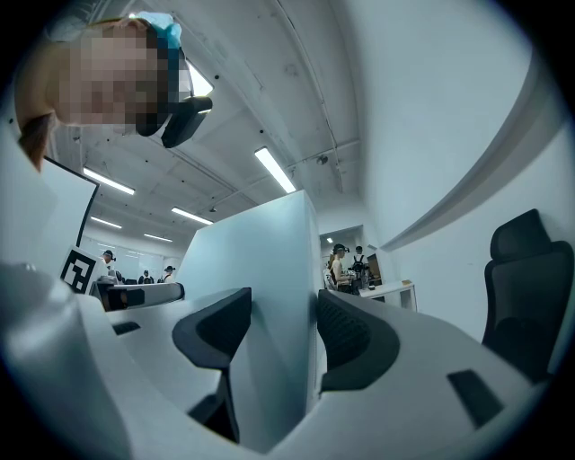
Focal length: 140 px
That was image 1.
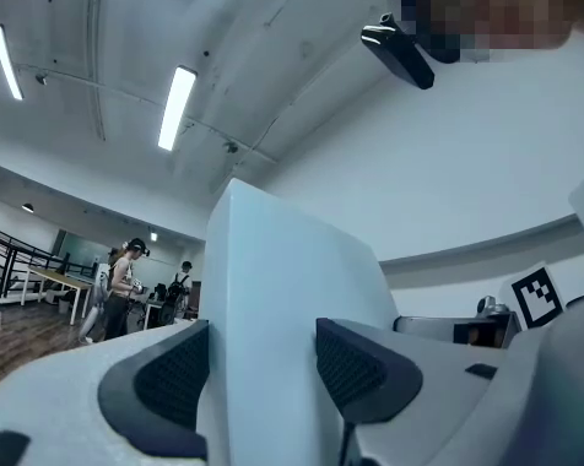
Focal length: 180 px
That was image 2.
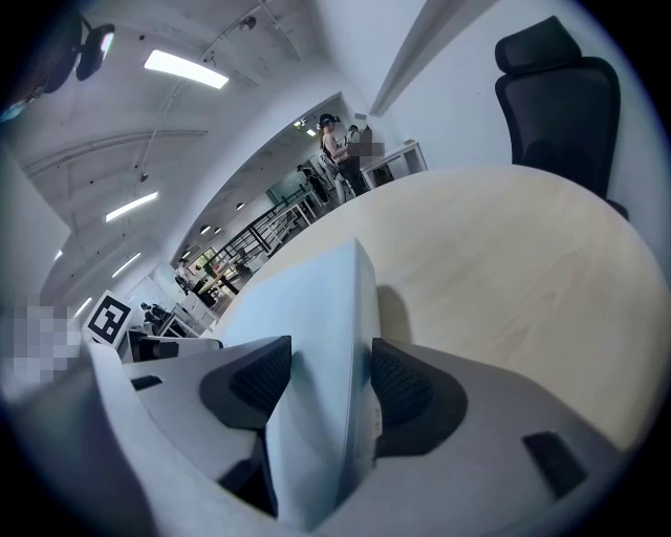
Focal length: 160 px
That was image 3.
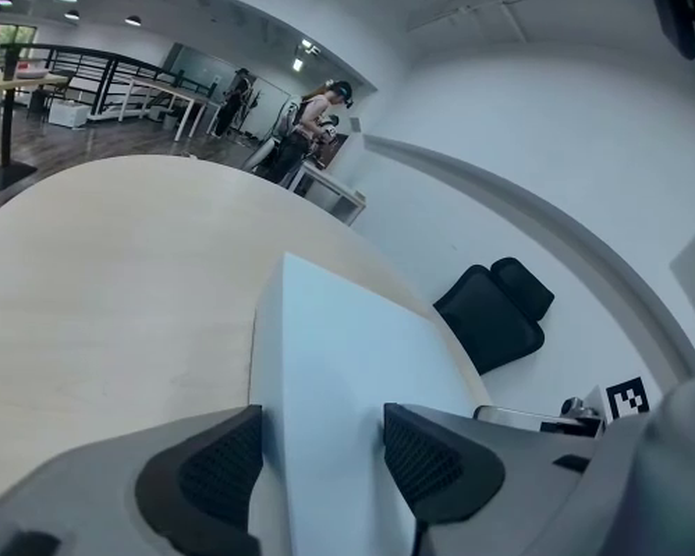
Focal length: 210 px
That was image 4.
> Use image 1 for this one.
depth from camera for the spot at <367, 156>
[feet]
About 5.9 ft
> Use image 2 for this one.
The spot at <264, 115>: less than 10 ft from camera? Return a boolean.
True
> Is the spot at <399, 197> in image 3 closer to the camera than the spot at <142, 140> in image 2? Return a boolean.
True
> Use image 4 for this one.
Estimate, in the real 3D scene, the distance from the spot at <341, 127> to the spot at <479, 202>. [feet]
About 10.4 ft
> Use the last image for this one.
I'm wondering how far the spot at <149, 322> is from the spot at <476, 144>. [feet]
About 6.0 ft
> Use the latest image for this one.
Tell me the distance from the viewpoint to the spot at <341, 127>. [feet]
About 11.1 ft
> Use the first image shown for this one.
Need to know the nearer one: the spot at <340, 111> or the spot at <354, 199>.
The spot at <340, 111>
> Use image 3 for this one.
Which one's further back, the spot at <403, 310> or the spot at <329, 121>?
The spot at <329, 121>
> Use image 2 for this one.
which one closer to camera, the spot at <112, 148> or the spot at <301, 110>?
The spot at <301, 110>
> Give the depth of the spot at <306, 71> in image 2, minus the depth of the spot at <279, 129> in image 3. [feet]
-2.8 ft
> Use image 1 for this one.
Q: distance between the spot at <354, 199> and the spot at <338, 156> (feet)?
About 4.6 ft
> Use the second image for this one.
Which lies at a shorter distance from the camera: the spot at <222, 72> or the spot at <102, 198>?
The spot at <222, 72>
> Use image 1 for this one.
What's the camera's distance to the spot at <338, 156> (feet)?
About 7.4 ft
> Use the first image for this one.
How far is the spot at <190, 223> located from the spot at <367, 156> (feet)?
About 21.4 ft
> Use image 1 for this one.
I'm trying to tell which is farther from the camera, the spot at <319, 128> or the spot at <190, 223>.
The spot at <190, 223>
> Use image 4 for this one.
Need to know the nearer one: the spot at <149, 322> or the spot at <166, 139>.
The spot at <149, 322>
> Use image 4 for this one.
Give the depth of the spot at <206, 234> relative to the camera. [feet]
About 0.8 ft
